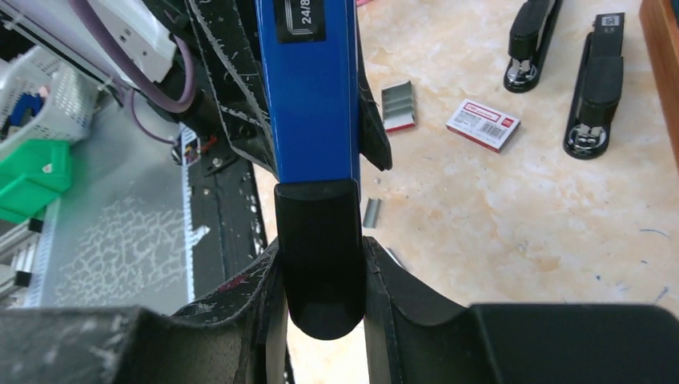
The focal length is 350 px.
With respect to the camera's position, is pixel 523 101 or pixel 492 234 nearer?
pixel 492 234

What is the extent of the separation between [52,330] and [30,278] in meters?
0.855

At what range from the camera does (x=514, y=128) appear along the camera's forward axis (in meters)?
0.360

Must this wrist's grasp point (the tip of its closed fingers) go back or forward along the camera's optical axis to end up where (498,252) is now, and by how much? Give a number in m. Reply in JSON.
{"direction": "forward", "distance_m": 0.181}

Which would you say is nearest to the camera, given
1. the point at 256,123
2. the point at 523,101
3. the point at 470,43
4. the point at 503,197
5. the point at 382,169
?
the point at 382,169

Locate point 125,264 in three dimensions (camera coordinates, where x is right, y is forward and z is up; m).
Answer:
(-0.345, 0.553, -0.113)

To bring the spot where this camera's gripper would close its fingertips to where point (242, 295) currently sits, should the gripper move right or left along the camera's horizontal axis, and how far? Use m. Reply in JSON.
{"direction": "left", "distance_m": 0.019}

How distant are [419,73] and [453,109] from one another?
8.0 cm

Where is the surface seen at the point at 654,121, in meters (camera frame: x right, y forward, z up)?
(0.292, 0.318, 0.068)

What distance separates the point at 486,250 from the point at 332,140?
0.909 feet

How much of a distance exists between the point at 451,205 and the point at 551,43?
0.225 meters

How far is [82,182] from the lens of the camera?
0.727 m

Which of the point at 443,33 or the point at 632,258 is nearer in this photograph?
the point at 632,258

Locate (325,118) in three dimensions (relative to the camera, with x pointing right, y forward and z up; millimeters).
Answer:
(-4, 109, 24)

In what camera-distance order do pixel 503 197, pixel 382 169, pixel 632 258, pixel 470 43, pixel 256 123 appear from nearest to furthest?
pixel 382 169 < pixel 256 123 < pixel 632 258 < pixel 503 197 < pixel 470 43

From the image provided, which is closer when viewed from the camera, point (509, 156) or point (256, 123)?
point (256, 123)

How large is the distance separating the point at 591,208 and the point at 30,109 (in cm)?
115.9

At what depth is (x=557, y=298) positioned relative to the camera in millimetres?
295

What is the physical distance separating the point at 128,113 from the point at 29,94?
14.10 inches

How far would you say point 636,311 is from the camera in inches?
1.34

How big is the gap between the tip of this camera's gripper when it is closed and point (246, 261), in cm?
33.6

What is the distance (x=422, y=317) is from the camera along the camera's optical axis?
0.064 m

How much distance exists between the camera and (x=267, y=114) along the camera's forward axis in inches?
5.80

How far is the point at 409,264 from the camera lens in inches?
14.28

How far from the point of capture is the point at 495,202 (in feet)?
1.148

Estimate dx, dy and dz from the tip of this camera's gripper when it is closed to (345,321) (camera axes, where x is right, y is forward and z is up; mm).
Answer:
(6, -26, -25)

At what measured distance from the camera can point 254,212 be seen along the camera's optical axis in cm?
48.6
